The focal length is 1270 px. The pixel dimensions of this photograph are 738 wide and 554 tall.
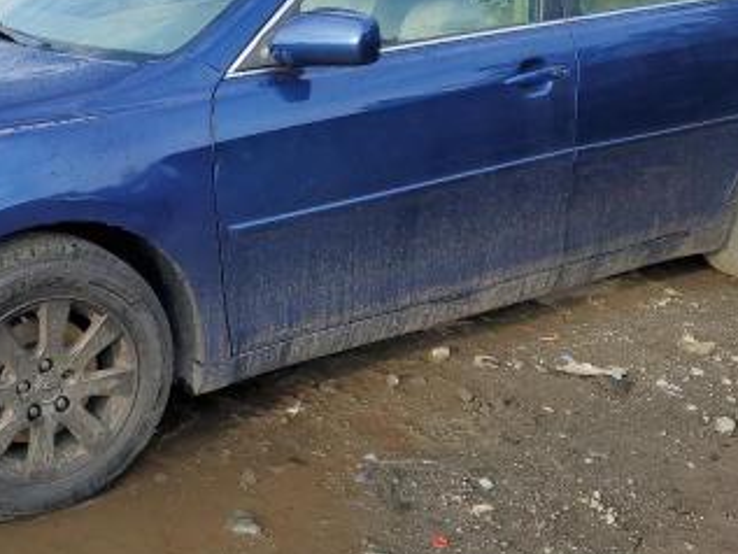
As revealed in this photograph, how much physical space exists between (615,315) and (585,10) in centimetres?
129

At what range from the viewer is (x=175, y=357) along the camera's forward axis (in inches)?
143

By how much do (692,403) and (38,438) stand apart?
7.17ft

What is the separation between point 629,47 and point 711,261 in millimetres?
1274

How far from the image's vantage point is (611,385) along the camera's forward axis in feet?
14.5

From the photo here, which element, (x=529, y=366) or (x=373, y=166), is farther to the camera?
(x=529, y=366)

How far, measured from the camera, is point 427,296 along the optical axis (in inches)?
161

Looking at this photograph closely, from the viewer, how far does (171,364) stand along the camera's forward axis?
139 inches

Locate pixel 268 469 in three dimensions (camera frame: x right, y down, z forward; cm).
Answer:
(-30, 56, 374)

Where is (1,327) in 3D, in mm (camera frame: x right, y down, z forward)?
(-938, 130, 3173)

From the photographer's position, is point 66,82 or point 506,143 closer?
point 66,82

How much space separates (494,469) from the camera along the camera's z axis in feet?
12.5

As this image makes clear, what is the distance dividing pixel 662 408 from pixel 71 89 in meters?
2.20

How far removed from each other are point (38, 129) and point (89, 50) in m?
0.55

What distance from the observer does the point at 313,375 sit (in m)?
4.35

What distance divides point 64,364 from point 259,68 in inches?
38.7

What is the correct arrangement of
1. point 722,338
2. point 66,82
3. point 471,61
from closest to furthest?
point 66,82 < point 471,61 < point 722,338

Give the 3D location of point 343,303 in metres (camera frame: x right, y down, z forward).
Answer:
(-0.08, 0.08, 3.86)

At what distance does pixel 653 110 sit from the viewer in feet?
14.8

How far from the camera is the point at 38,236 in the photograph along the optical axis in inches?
126

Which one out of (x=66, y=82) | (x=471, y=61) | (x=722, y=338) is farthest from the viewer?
(x=722, y=338)

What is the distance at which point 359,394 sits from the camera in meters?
4.23
